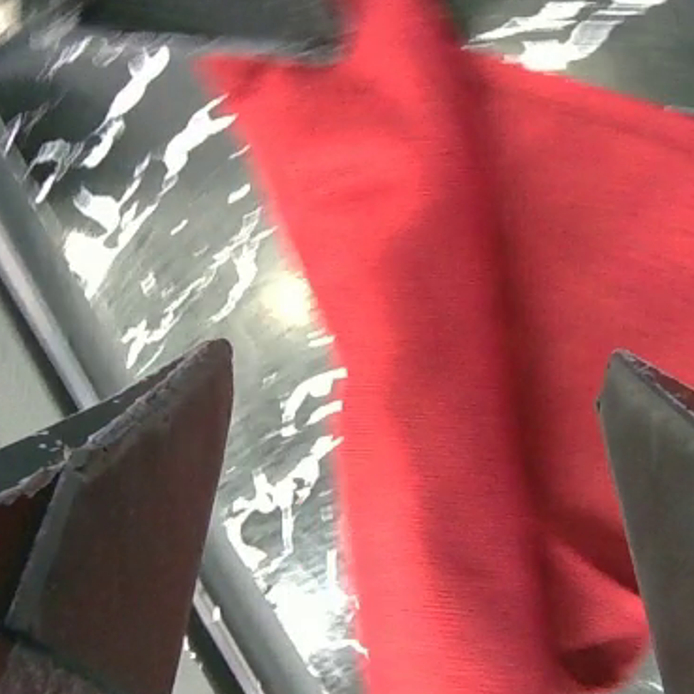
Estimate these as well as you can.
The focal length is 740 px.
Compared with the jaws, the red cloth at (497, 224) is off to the right.
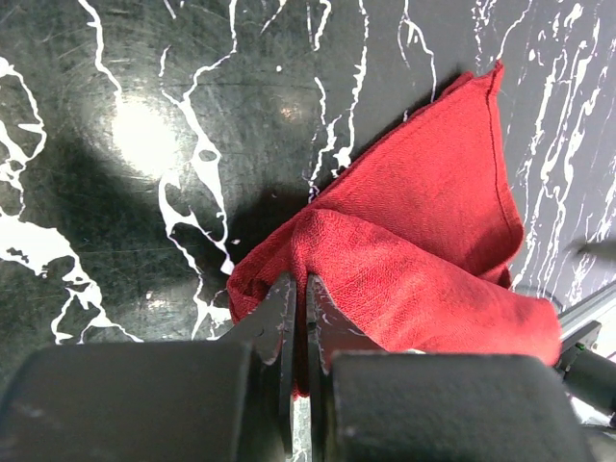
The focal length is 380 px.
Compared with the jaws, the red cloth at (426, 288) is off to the right.
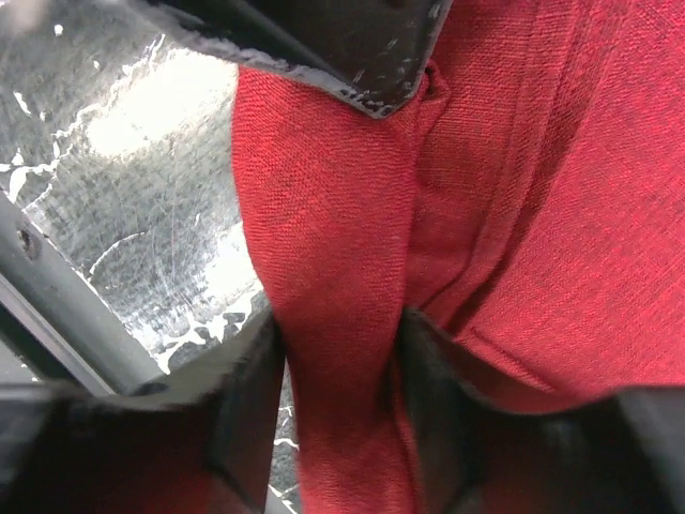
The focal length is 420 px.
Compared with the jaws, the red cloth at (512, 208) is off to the right.
